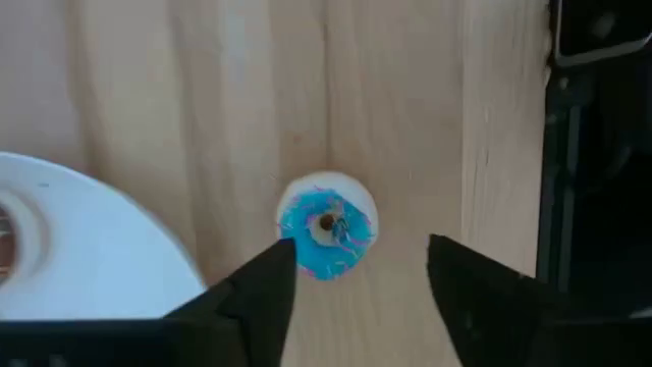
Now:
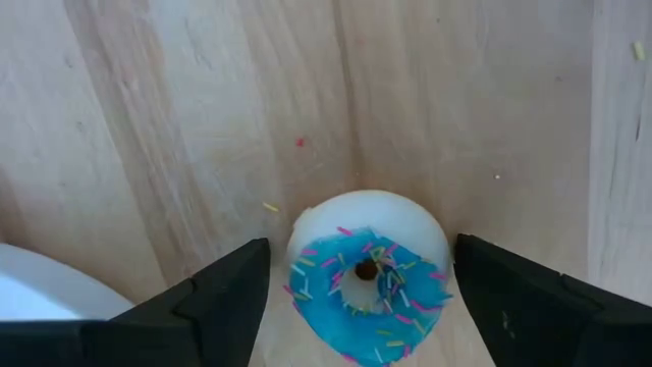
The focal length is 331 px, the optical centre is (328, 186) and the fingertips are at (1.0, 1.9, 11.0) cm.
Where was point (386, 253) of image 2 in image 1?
[340, 204]
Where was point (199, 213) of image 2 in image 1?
[226, 178]
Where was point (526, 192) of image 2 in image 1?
[420, 188]
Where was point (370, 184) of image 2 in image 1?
[334, 166]
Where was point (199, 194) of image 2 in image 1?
[229, 168]
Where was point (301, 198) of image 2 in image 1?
[291, 171]
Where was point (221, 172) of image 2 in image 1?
[246, 154]
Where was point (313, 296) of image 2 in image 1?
[293, 227]
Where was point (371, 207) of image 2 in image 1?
[333, 180]
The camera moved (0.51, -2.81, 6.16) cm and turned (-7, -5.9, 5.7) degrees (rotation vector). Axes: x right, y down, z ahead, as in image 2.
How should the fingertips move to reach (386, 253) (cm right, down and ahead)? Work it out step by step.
In image 1: (340, 204)
Lens distortion: small
Without the rotation = (340, 204) rotated by (7, 5.9, -5.7) degrees = (374, 161)
Disparity in y = 161 − 253 = -92 px
Pixels from centre = 161 − 186 = -25 px
Depth = (focal length × move down − pixels from centre × move ahead) ÷ disparity = (331 × (-2.81) − (-25) × 6.16) ÷ (-92) = (-930.11 − (-154)) ÷ (-92) = -776.11 ÷ (-92) = 8.4 cm
Right of the camera = (x − centre x) × depth ÷ focal length = (386 − 328) × 8.4 ÷ 331 = 1.5 cm
Down from the camera = (y − centre y) × depth ÷ focal length = (253 − 186) × 8.4 ÷ 331 = 1.7 cm
Offset = (right, down, depth) − fingertips = (1.5, 1.7, 8.4) − (1.0, 1.9, 11.0) = (0.5, -0.2, -2.6) cm
Would the fingertips close on that exact spot? maybe
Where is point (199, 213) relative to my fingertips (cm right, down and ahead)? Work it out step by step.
In image 1: (226, 178)
Lens distortion: small
Without the rotation = (226, 178) rotated by (7, 5.9, -5.7) degrees = (259, 146)
Disparity in y = 146 − 213 = -67 px
Pixels from centre = 146 − 186 = -40 px
Depth = (focal length × move down − pixels from centre × move ahead) ÷ disparity = (331 × (-2.81) − (-40) × 6.16) ÷ (-67) = (-930.11 − (-246.4)) ÷ (-67) = -683.71 ÷ (-67) = 10.2 cm
Right of the camera = (x − centre x) × depth ÷ focal length = (199 − 328) × 10.2 ÷ 331 = -4.0 cm
Down from the camera = (y − centre y) × depth ÷ focal length = (213 − 186) × 10.2 ÷ 331 = 0.8 cm
Offset = (right, down, depth) − fingertips = (-4.0, 0.8, 10.2) − (1.0, 1.9, 11.0) = (-5.0, -1.1, -0.8) cm
Would the fingertips close on that exact spot? no
